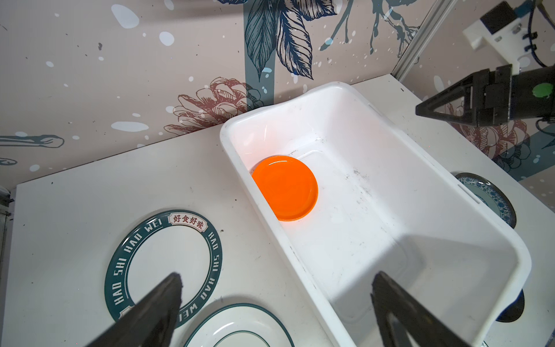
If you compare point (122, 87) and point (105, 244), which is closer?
point (105, 244)

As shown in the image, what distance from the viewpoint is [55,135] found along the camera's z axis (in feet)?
1.22

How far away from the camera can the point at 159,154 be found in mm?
459

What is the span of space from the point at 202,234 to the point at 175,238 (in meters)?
0.05

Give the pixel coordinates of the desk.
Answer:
[74,210]

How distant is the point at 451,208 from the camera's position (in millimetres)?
338

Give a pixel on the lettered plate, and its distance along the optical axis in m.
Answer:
(162,255), 0.352 m

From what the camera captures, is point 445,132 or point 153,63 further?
point 445,132

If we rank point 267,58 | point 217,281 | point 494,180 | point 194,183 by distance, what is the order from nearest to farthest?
point 217,281 < point 194,183 < point 267,58 < point 494,180

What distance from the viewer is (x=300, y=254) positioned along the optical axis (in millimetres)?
380

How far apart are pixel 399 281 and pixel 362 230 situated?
10.4 centimetres

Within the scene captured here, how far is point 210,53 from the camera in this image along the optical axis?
410 millimetres

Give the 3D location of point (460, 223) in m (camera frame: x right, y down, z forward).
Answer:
(0.316, 0.087, 0.335)

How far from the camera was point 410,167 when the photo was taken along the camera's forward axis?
0.37 meters

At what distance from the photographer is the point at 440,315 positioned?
11.16 inches

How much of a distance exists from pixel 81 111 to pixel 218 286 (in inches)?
15.64

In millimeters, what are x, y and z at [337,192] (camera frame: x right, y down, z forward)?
(144, 52, 461)

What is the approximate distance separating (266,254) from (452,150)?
24.53 inches

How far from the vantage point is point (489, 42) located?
0.26 meters
